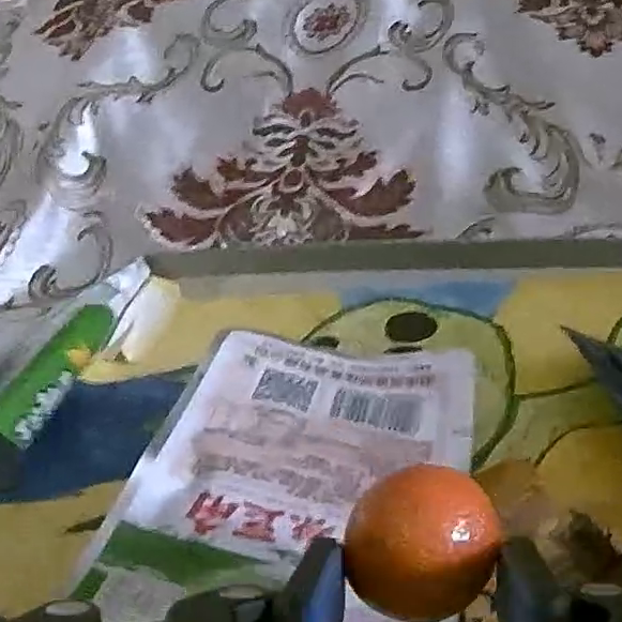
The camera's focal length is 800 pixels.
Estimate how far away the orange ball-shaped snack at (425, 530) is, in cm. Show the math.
Physical size ~ 2.9 cm
Opposite edges: (401, 619), (443, 466)
Size in pixels = sqrt((443 - 401)**2 + (619 - 466)**2) = 159 px
Depth = focal length * physical size / size in pixels = 800 * 2.9 / 159 = 14.6 cm
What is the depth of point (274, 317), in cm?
38.9
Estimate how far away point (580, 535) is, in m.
0.215
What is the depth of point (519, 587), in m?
0.117
